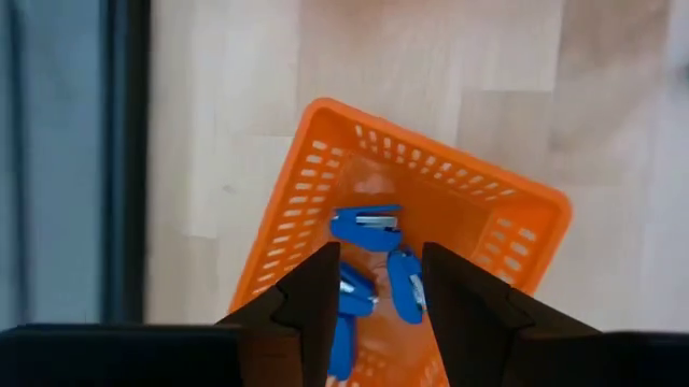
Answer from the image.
1. find the forward offset of the orange basket near 360,162 from the fingertips along the gripper's axis
~96 millimeters
2. To aim at the orange basket near 360,162, where should the TCP go, across and up or down?
left: 4 millimeters, up: 6 millimeters
